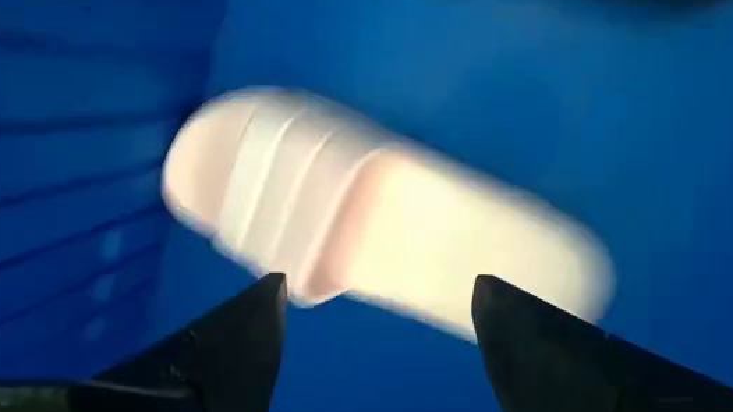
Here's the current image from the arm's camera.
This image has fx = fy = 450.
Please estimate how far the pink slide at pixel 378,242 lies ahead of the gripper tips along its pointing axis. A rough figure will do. I'd say 13 centimeters.
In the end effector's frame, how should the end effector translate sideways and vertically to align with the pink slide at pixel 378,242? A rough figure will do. Shift 1 centimeter to the right and 4 centimeters down.
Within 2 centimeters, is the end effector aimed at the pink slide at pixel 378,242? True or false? False
